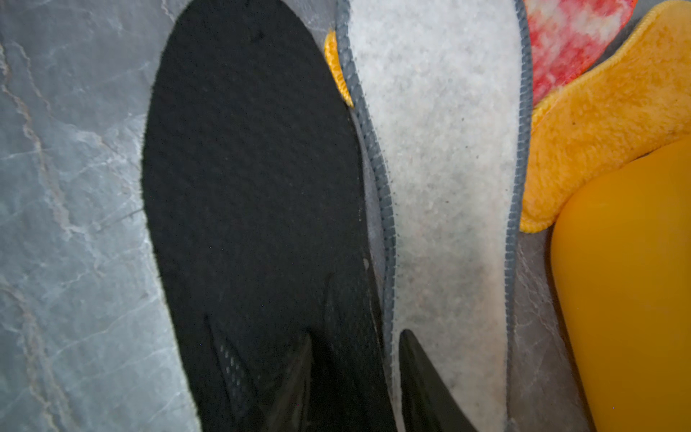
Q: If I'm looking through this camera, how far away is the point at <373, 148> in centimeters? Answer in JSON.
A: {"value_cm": 10.0}
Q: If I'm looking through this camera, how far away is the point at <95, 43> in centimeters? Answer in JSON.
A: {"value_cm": 9.1}
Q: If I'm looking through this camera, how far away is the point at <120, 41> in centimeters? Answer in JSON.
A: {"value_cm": 9.2}
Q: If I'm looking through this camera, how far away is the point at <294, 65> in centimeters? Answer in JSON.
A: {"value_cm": 10.1}
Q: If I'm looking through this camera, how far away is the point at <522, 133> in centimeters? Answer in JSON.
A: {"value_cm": 10.6}
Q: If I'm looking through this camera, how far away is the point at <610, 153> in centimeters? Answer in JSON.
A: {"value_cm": 12.8}
